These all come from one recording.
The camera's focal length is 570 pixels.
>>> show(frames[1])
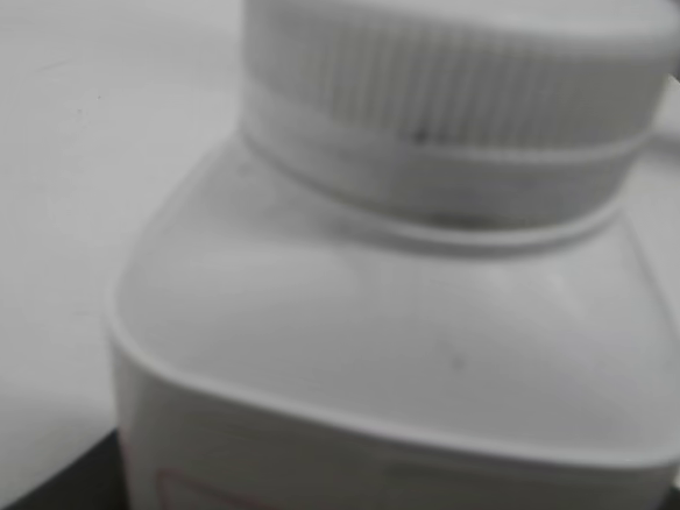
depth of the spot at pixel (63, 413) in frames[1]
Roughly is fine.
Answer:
roughly 16 cm
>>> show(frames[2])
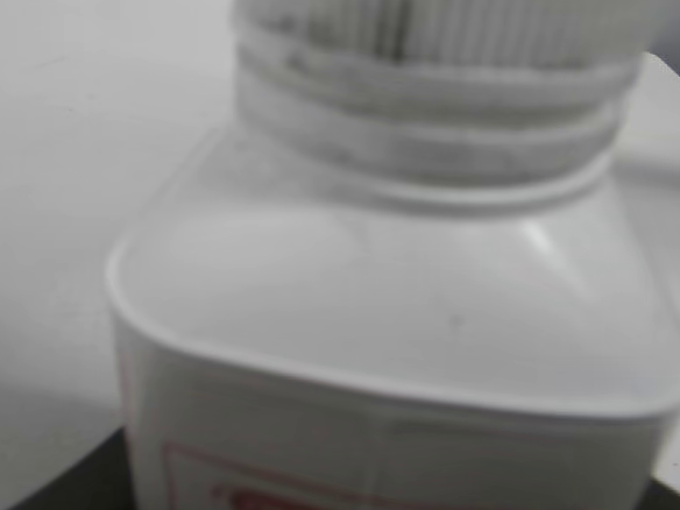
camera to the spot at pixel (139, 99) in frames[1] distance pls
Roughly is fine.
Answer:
roughly 29 cm
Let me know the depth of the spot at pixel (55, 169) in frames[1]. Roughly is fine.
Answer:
roughly 24 cm
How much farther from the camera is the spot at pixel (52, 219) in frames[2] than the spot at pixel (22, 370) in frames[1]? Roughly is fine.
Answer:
4 cm
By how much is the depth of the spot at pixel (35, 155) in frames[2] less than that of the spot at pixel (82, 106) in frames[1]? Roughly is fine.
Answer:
4 cm
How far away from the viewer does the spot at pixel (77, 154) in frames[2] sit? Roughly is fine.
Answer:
roughly 24 cm
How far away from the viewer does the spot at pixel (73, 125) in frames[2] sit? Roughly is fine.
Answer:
roughly 26 cm
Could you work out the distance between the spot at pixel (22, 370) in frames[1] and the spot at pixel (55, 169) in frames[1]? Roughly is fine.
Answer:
roughly 10 cm
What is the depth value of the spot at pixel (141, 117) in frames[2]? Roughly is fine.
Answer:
roughly 27 cm
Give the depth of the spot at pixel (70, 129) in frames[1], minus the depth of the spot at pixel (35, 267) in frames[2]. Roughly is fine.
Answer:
7 cm
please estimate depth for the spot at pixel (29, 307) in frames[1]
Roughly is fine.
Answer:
roughly 18 cm
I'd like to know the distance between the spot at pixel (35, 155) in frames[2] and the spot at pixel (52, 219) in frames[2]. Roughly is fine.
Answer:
roughly 4 cm
